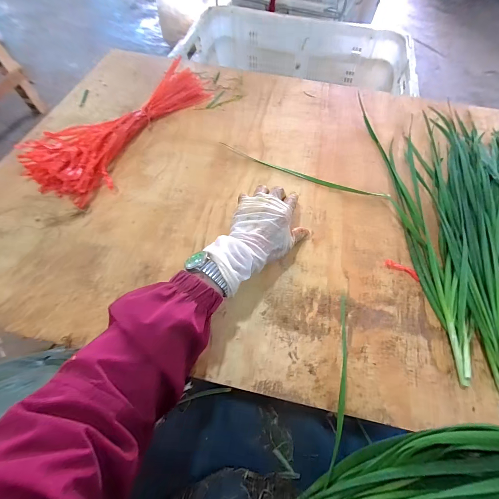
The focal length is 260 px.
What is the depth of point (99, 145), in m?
0.446
